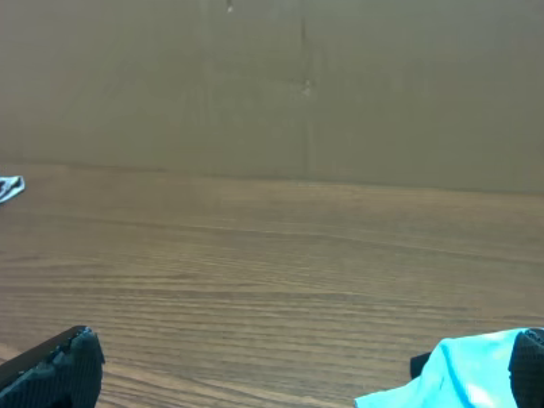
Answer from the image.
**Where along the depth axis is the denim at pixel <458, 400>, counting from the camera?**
Estimated at 280 millimetres.

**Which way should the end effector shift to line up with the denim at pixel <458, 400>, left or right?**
right

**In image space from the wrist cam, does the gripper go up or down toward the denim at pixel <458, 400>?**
The answer is down.

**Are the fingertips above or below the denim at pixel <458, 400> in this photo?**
The fingertips appear above the denim at pixel <458, 400> in the photo.

